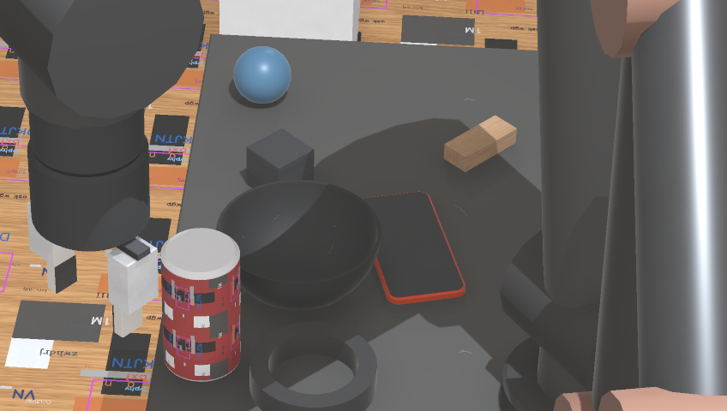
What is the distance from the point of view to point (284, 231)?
7.008ft

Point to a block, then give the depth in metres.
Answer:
(279, 159), 2.178 metres

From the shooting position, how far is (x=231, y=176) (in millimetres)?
2228

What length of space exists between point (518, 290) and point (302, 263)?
10.93 inches

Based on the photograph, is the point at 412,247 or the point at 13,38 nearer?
the point at 13,38

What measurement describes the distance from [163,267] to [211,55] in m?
0.485

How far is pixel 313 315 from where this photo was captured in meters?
2.076

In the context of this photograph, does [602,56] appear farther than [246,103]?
No

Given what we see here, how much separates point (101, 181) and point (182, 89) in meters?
2.401

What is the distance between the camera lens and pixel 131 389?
3.304 m

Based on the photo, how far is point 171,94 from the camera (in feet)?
12.659

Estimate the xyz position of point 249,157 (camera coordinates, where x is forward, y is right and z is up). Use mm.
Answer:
(2196, -107, 45)

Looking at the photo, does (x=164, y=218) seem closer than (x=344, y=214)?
No

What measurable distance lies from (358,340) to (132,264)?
1.718 feet

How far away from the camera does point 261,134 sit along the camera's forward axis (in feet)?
7.486

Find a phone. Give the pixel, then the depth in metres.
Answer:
(414, 250), 2.138 metres

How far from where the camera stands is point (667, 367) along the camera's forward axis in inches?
54.84

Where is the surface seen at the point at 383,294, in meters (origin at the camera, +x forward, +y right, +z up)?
(2.100, 0.018, -0.080)

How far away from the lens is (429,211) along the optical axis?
2.183 metres
